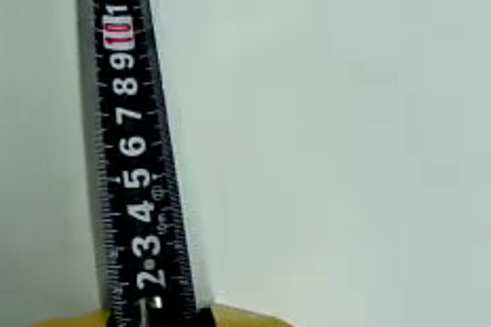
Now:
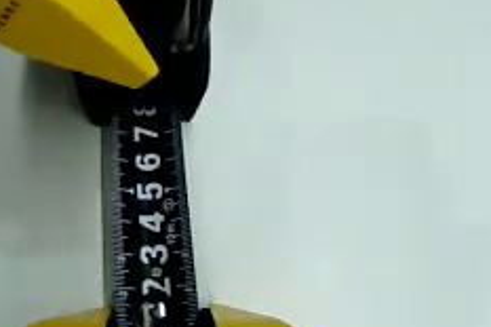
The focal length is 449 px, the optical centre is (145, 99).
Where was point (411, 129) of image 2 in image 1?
out of view
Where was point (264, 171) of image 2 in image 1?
out of view
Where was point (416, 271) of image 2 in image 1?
out of view
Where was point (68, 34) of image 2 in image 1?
out of view
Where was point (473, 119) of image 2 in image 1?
out of view
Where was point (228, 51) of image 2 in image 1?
out of view
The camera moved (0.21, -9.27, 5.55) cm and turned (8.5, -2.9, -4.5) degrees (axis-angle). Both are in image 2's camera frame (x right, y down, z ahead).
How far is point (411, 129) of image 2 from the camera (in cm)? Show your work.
Same point in image 1: out of view, so can't triangulate
Estimated depth ~ 15.1 cm
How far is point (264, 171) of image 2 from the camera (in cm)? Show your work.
Same point in image 1: out of view, so can't triangulate
Estimated depth ~ 14.6 cm
